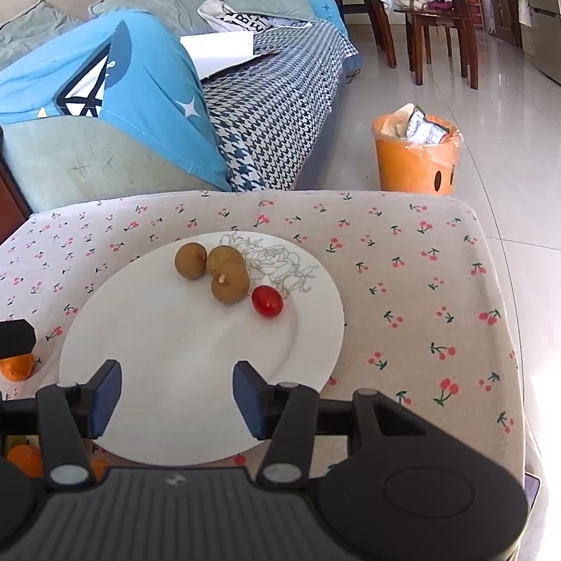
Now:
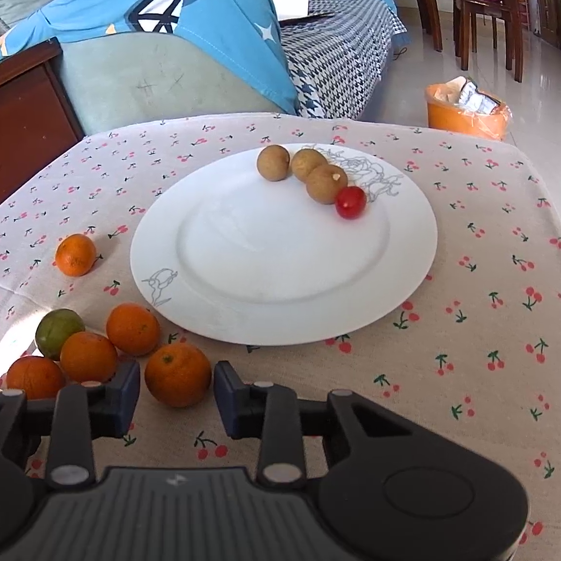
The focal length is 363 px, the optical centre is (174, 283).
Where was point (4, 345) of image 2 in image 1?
out of view
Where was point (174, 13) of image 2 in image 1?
[97, 96]
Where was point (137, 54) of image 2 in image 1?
[69, 136]
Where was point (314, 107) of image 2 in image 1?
[248, 171]
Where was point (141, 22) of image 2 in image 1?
[69, 105]
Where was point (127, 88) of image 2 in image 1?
[64, 169]
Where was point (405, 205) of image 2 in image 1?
[316, 303]
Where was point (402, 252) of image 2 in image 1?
[304, 361]
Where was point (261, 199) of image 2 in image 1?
[179, 300]
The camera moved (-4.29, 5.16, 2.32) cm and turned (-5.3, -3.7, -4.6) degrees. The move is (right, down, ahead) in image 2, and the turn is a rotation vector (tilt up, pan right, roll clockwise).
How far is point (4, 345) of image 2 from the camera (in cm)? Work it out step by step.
Match in image 1: out of view, so can't triangulate
Depth by eye: about 23.9 cm
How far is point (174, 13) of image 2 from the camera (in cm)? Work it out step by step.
Match in image 1: (97, 96)
Lens distortion: too large to triangulate
Depth by eye: about 31.2 cm
